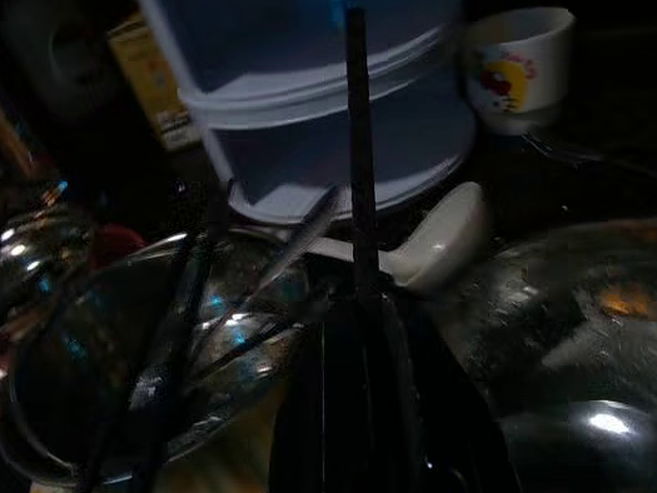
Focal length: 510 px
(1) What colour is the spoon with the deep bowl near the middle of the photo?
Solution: White or off-white
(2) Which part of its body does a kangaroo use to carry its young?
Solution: A mother kangaroo carries her young in a pouch on her belly.
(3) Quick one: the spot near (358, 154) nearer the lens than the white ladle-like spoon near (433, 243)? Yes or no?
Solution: yes
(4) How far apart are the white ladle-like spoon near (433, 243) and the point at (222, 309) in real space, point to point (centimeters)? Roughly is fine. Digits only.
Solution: 12
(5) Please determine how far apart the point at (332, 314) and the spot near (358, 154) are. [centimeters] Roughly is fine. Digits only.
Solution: 5
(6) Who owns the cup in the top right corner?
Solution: The photo can't tell us that
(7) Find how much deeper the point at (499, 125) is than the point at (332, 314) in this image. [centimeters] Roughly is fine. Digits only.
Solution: 33
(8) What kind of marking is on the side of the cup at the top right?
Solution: It has a colourful cartoon-like print with yellow and red in it.
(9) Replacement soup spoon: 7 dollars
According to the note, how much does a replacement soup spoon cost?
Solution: A replacement soup spoon costs 7 dollars.
